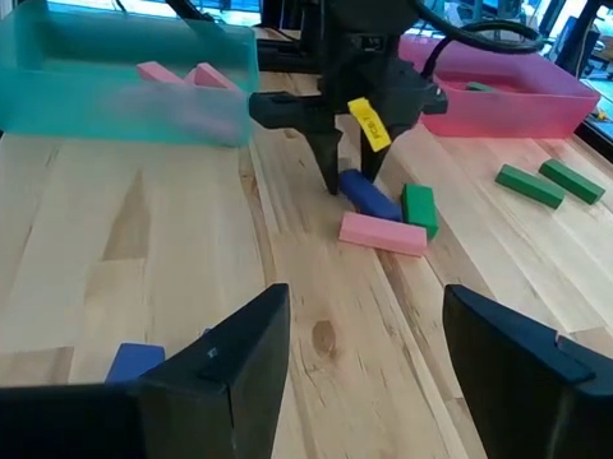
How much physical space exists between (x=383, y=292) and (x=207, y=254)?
141mm

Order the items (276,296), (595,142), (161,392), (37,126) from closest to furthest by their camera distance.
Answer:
(161,392) < (276,296) < (37,126) < (595,142)

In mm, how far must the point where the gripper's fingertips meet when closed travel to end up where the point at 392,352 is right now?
192

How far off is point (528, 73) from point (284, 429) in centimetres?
68.8

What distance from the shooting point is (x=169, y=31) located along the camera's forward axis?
51.9 cm

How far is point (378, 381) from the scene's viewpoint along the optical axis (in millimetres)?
266

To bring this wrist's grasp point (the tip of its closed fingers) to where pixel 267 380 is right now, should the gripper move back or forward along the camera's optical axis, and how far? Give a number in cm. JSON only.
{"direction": "back", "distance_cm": 2.7}

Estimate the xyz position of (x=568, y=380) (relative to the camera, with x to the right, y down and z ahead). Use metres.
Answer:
(0.039, 0.022, 0.058)

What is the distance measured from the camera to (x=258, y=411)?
0.076 meters

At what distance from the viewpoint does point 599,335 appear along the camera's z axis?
1.038 feet

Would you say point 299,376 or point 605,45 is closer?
point 299,376

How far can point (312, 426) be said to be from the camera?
242 mm

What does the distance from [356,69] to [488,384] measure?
291mm

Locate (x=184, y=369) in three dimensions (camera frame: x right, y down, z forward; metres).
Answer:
(-0.018, 0.021, 0.065)

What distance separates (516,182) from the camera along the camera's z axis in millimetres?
453

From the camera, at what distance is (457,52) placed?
647mm

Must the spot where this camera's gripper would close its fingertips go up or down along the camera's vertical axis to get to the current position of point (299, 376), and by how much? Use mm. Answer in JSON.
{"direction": "down", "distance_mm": 75}

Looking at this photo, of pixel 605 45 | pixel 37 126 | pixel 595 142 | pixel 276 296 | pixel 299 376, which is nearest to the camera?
pixel 276 296

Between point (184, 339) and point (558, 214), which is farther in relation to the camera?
point (558, 214)

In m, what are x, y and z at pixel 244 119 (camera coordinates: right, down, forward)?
(-0.061, -0.111, 0.423)

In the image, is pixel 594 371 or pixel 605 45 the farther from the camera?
pixel 605 45

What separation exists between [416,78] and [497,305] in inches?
10.74

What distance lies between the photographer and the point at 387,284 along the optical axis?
32.9 cm

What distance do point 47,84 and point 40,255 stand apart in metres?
0.165

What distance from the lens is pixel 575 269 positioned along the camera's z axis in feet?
1.219

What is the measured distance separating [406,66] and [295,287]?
19.6cm

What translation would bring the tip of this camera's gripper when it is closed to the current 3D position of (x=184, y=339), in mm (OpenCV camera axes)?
(-97, 53, 166)
